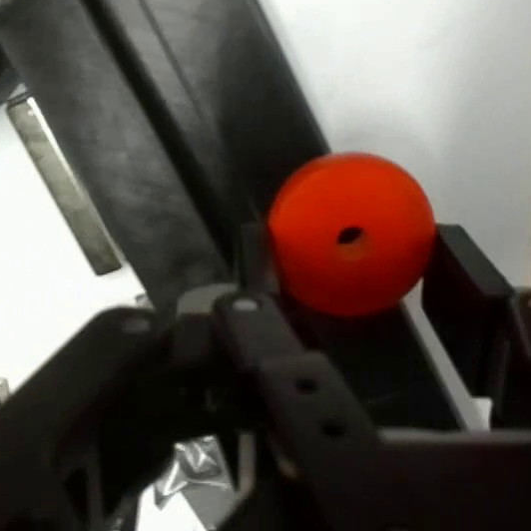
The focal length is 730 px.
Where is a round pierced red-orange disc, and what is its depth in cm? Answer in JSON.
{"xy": [351, 215], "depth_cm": 15.5}
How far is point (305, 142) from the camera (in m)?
0.19
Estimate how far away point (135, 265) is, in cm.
20.5
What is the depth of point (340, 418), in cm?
9.1
